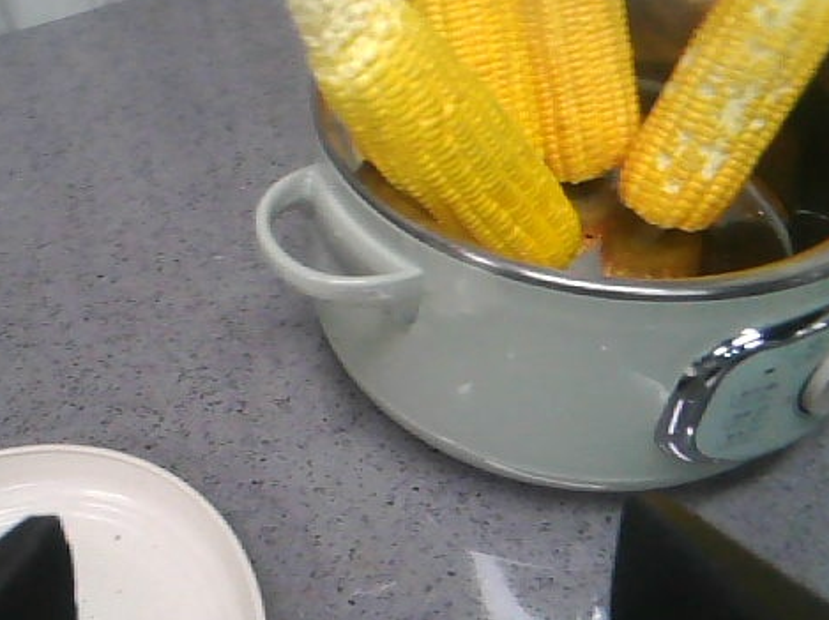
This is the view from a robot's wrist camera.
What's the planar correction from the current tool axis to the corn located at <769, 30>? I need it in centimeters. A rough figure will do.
right: 17 centimeters, then up: 6 centimeters

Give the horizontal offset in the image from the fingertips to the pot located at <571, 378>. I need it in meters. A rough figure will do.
right: 0.08 meters

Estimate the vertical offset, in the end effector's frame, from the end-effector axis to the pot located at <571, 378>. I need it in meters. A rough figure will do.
down: 0.05 meters

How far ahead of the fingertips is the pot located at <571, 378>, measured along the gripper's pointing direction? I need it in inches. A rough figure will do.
roughly 7 inches

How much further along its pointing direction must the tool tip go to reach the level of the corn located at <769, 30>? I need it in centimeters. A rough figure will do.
roughly 26 centimeters

